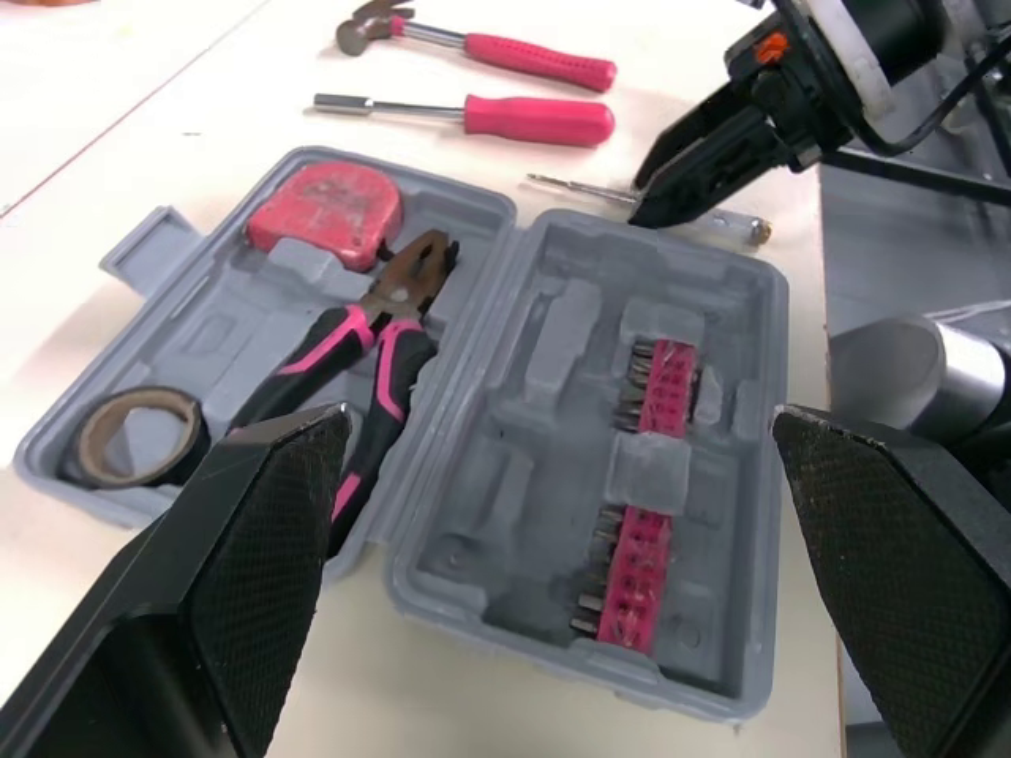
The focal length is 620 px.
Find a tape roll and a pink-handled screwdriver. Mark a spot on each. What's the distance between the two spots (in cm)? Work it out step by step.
Tape roll: pixel (89, 466), depth ~ 20.6 cm
Pink-handled screwdriver: pixel (528, 119), depth ~ 35.2 cm
Gap across the image ~ 23.4 cm
Depth gap = 35.2 - 20.6 = 14.6 cm
Straight-line distance = sqrt(gap across the image**2 + depth gap**2) = sqrt(23.4**2 + 14.6**2) = 27.6 cm
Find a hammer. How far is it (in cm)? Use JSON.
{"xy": [559, 67], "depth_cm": 39.9}
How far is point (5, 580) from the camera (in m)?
0.19
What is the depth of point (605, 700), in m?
0.18
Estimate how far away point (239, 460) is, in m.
0.07
